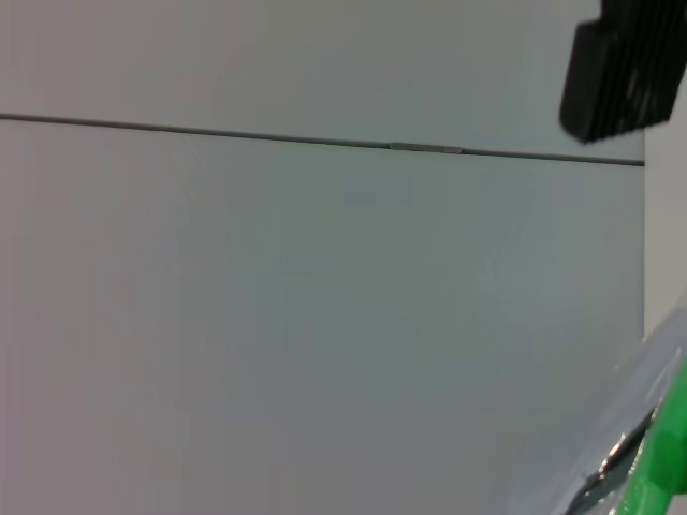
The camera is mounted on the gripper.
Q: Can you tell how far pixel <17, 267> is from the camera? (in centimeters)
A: 39.4cm
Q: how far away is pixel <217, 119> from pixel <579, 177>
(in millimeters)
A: 225mm
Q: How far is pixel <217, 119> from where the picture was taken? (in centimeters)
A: 39.9cm
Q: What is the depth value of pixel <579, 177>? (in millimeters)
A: 408mm
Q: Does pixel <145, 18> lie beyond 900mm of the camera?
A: No
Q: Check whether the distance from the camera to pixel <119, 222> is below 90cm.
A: Yes
